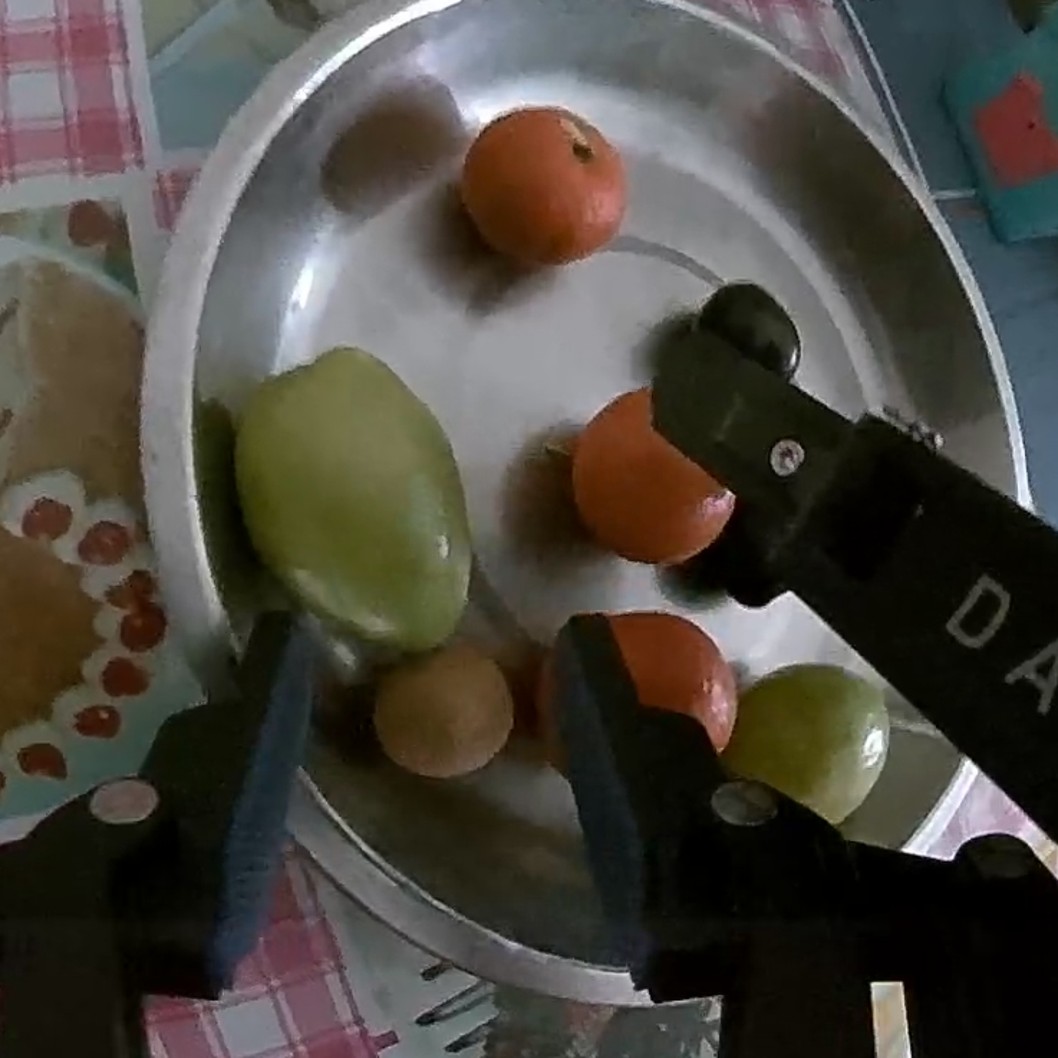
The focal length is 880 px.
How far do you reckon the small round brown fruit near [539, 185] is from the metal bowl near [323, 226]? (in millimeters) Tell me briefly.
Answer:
Straight line: 45 mm.
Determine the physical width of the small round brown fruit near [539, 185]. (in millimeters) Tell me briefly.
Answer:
The small round brown fruit near [539, 185]: about 36 mm.
